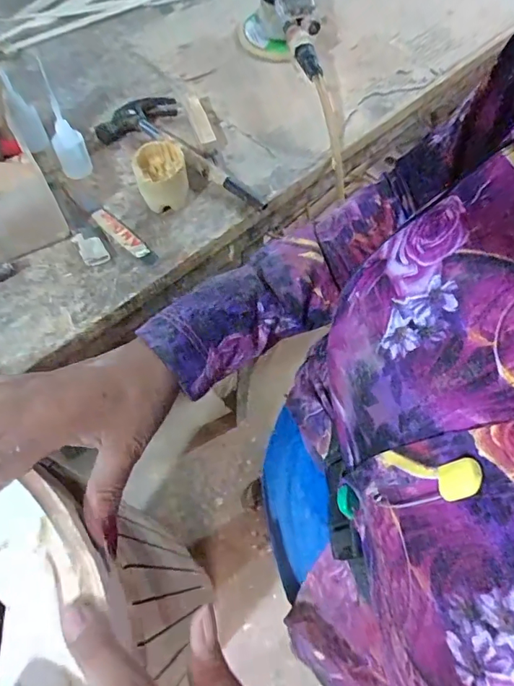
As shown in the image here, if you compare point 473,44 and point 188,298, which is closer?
point 188,298

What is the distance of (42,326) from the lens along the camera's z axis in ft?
1.495

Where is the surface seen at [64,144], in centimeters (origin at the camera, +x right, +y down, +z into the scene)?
(-21.9, -22.6, 52.7)

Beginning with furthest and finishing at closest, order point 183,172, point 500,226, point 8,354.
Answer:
1. point 183,172
2. point 8,354
3. point 500,226

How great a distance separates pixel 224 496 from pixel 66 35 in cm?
98.3

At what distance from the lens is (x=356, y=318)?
8.46 inches

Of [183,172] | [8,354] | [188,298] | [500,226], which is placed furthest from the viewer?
[183,172]

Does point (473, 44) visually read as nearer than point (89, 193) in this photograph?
No

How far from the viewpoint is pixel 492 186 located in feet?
0.588

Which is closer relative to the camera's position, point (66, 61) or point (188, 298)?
point (188, 298)

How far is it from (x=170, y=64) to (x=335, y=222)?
1.616 feet

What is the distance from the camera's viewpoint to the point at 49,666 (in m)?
0.213

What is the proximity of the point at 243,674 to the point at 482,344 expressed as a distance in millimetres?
1103

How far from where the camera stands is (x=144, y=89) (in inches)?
24.79

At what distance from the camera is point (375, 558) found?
0.630 feet

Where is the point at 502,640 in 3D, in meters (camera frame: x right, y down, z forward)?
(0.072, 0.088, 0.137)

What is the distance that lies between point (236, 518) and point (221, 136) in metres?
0.885

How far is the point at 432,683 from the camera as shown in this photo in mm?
157

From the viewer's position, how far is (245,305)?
0.298m

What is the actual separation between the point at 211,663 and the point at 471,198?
241 millimetres

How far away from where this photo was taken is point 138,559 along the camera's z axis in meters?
1.036

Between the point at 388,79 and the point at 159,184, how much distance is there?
1.261 feet

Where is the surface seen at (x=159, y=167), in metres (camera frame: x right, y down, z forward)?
(-0.109, -0.195, 0.514)
